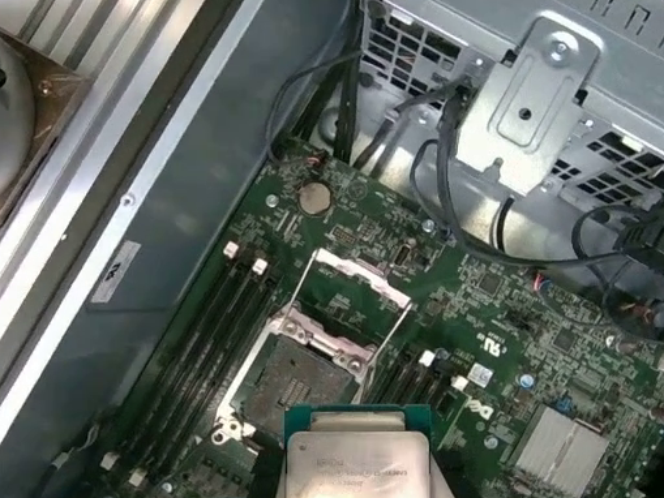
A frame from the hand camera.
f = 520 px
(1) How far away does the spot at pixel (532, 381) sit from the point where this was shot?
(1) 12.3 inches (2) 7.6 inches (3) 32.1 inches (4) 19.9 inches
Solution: (1) 12.3 inches
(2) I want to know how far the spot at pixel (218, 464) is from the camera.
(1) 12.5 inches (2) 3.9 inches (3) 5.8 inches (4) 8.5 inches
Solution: (1) 12.5 inches
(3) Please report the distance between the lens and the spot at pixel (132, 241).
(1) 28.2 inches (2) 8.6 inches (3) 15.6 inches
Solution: (2) 8.6 inches
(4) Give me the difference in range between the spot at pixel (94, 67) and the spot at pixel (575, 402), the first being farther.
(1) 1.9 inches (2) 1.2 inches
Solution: (1) 1.9 inches
